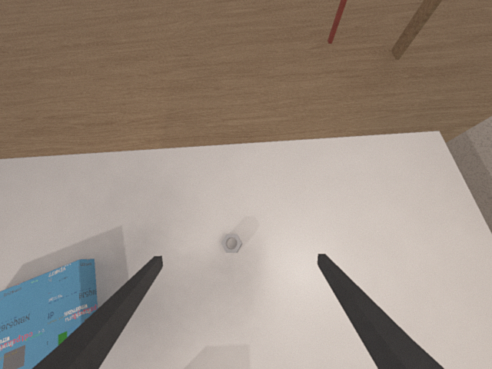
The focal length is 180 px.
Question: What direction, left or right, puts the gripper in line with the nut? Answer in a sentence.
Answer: To reach the nut, the hand has to go left.

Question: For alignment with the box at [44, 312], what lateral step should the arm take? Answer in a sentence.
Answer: The sideways correction needed to align the end effector with the box is 9.9 inches left.

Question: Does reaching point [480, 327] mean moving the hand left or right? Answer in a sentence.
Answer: Aligning the TCP with point [480, 327] requires a shift to the right.

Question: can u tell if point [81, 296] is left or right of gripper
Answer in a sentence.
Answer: To center on point [81, 296], the arm must translate left.

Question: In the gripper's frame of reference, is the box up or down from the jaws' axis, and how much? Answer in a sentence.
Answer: To line the gripper up with the box in its own frame, it must move 5.3 inches down.

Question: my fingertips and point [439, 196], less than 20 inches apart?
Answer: yes

